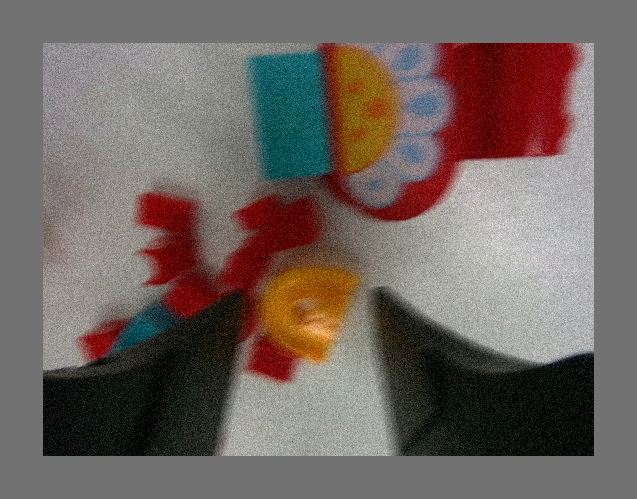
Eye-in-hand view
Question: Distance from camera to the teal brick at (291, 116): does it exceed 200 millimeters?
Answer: No.

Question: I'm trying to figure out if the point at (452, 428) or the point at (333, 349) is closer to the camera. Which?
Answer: The point at (452, 428).

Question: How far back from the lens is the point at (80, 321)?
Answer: 194 millimeters.

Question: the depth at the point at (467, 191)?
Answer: 148 millimeters.

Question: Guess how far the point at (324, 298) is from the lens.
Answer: 159 millimeters.

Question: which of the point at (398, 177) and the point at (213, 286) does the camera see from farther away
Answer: The point at (213, 286).

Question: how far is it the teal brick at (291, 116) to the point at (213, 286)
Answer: 112 millimeters.

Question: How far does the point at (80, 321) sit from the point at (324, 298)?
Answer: 146 millimeters.

